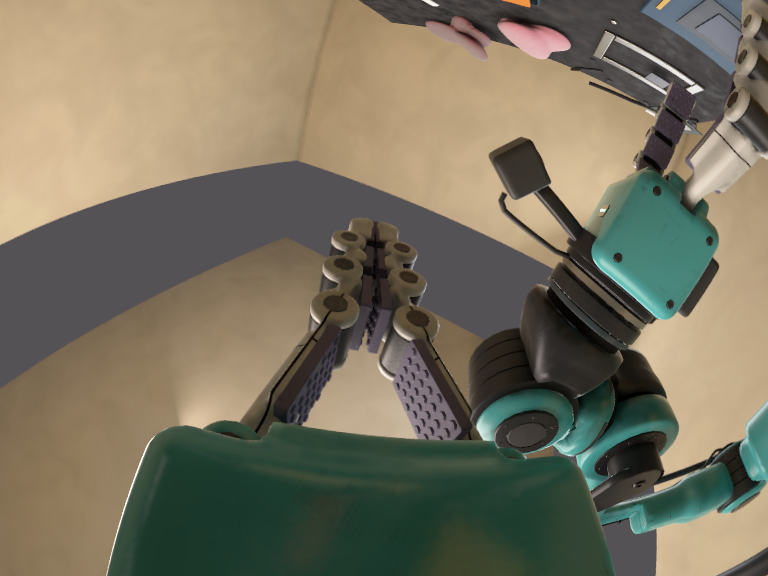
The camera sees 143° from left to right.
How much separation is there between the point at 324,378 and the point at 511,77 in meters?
2.445

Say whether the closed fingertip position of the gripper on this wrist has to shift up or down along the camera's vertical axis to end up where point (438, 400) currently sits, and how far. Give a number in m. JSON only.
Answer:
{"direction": "down", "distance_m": 0.045}

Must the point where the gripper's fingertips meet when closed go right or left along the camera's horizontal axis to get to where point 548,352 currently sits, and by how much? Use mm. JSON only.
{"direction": "right", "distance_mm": 87}

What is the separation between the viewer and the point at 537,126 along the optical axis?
1802 millimetres

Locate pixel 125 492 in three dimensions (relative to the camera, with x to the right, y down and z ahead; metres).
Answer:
(-1.322, 1.046, 0.913)

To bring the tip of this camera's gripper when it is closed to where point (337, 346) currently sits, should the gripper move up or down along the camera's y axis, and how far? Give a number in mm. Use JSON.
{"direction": "down", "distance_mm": 34}

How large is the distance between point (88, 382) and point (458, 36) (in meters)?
2.699

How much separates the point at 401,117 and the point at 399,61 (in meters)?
0.501

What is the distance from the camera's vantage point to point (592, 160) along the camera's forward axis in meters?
1.704

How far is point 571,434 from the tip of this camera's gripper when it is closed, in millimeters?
164

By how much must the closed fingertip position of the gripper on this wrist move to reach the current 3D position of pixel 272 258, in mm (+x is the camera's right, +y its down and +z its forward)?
(-1145, -288, 2870)

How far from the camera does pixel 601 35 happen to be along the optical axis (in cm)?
41.9

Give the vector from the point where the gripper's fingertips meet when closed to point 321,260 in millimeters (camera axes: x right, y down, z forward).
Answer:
(-661, -277, 3076)

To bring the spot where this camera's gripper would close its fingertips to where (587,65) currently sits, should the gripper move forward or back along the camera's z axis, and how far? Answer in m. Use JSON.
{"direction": "forward", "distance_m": 0.495}

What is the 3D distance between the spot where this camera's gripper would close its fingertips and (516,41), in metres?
0.956

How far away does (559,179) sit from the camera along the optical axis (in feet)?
6.180

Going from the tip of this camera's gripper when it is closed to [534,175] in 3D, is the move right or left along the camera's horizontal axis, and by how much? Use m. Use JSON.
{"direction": "right", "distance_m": 0.076}

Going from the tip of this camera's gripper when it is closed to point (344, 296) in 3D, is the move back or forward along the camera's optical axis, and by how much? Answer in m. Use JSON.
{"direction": "back", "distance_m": 0.053}

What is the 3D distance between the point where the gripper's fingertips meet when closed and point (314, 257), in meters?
3.194

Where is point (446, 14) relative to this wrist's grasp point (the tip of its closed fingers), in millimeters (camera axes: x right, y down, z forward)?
(210, -872, 554)
